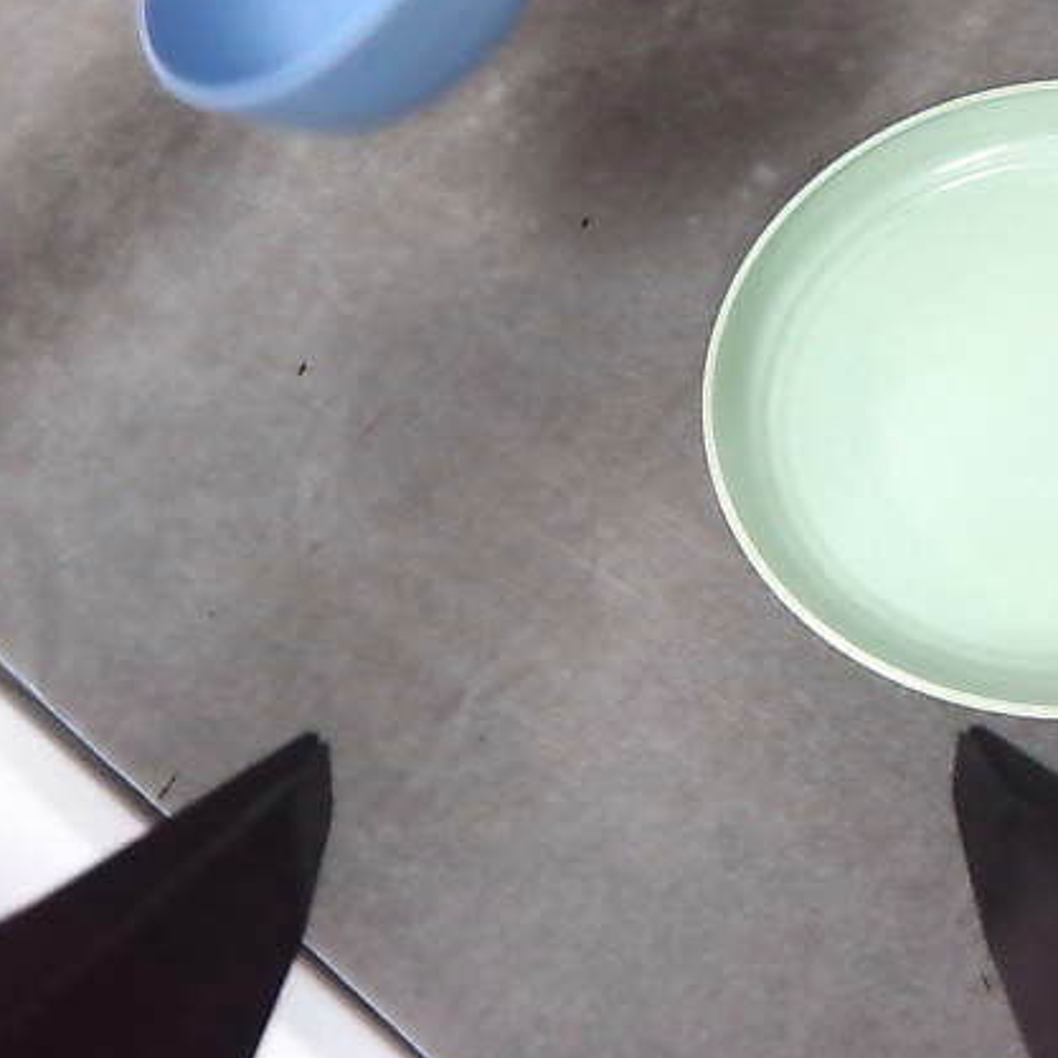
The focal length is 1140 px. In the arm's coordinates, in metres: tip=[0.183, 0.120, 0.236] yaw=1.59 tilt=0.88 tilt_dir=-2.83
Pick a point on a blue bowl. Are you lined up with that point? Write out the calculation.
Blue bowl: pixel (320, 8)
Where the gripper would land if lowered vertically: (902, 946)
Gap right in the image ≈ -0.141 m
Gap up in the image ≈ 0.269 m
Image right, in the arm's axes = (cos(yaw), sin(yaw)) = (cos(1.59), sin(1.59)) = (-0.019, 1.000)
Image up, in the arm's axes = (-sin(yaw), cos(yaw)) = (-1.000, -0.019)
Move = gap right × image right + gap up × image up = -0.141 × (-0.019, 1.000) + 0.269 × (-1.000, -0.019) = (-0.266, -0.146) m
Goal = tip + move = (0.183, 0.120) + (-0.266, -0.146) = (-0.083, -0.026) m
Distance to move = √((-0.266)² + (-0.146)²) = 0.303 m
Lined up (within 0.02 m)? 0.303 ≥ 0.02, so no
